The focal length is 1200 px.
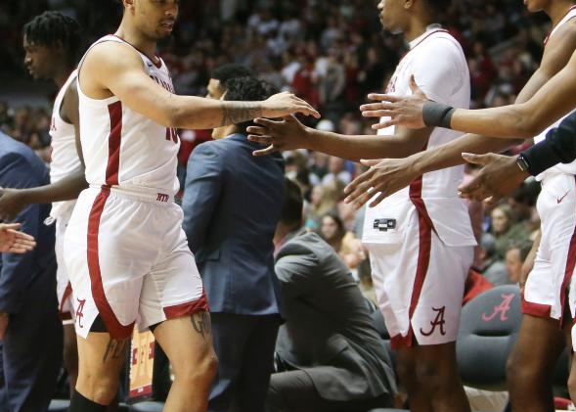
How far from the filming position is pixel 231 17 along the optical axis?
22.2 m

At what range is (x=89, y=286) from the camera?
4.50 metres

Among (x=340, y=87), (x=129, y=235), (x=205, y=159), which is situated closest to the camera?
(x=129, y=235)

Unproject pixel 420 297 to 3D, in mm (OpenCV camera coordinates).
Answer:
(533, 365, 4818)

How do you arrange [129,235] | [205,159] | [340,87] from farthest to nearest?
[340,87], [205,159], [129,235]

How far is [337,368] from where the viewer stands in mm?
5685

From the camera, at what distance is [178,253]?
15.2ft

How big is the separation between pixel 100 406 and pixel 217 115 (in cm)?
120

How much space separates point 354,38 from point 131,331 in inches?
550

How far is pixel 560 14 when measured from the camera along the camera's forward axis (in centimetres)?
467

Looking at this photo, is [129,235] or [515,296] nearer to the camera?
[129,235]

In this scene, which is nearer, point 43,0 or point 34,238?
point 34,238

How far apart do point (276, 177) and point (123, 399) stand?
2021 mm

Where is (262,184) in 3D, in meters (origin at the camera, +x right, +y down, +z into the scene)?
(-0.11, -0.10, 5.36)

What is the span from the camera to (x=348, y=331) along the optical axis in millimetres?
5874

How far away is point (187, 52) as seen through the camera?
2216 cm

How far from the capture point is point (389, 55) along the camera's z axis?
56.2 feet

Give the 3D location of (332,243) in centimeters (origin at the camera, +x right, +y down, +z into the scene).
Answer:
(33, 28, 893)

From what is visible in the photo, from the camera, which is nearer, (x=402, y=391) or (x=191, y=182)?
(x=191, y=182)

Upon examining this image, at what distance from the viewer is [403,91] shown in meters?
4.88

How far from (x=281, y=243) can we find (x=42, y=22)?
1671mm

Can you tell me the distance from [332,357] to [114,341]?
1496 mm

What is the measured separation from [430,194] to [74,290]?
1.48 metres
